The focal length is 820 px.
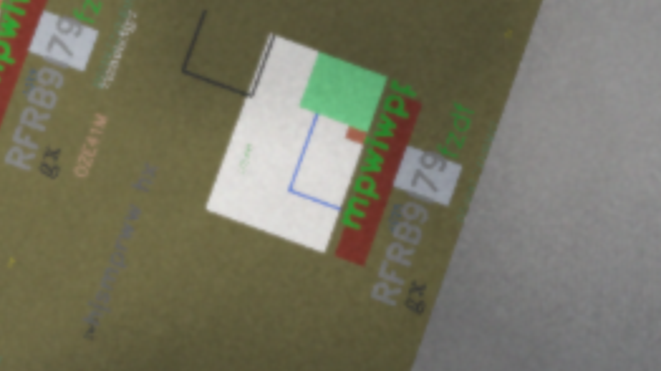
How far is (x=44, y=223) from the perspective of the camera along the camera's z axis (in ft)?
0.385

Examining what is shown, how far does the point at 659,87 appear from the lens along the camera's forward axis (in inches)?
6.64

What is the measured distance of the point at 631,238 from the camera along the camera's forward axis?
167 mm

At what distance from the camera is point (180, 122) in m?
0.123

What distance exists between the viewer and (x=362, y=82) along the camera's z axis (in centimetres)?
13.0

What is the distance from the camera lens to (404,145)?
5.16 inches
